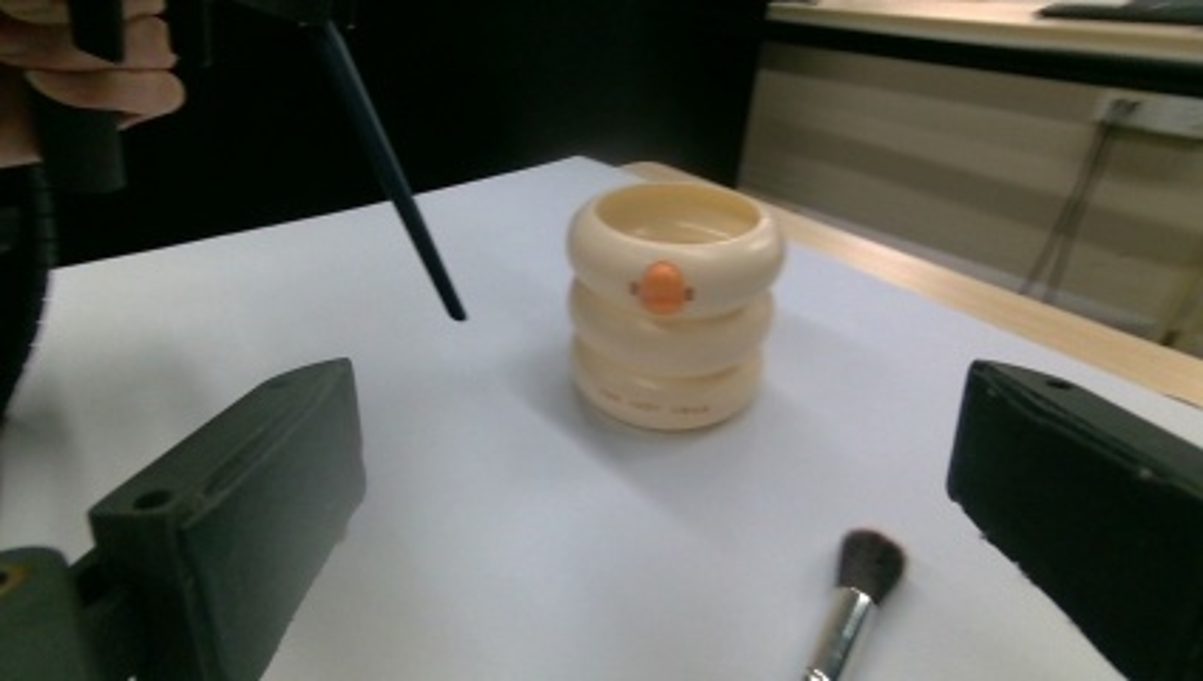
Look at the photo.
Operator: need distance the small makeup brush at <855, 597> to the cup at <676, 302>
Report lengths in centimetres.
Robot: About 12.7 centimetres
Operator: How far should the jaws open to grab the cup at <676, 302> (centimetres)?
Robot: About 9.7 centimetres
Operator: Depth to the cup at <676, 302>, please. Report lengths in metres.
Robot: About 0.253 metres
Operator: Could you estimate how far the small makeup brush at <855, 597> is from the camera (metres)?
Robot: About 0.216 metres
